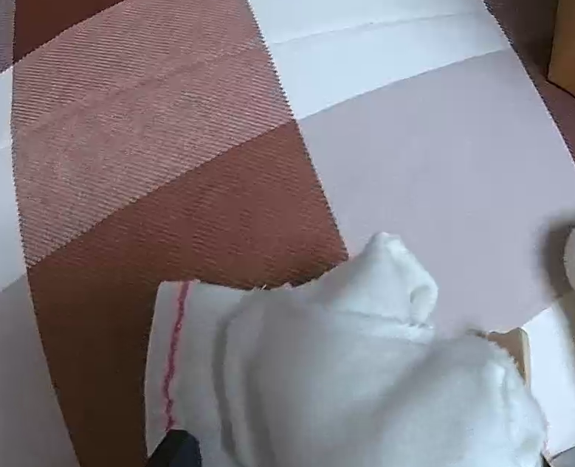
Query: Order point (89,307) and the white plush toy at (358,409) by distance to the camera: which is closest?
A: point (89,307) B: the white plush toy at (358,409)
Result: B
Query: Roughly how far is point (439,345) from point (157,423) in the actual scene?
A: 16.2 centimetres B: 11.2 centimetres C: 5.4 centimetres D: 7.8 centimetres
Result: D
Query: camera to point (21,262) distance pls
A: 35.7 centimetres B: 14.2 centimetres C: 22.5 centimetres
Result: B
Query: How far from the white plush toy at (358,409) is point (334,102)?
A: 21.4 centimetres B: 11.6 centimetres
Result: B
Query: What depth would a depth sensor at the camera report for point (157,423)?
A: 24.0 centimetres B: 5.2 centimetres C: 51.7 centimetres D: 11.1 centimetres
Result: D
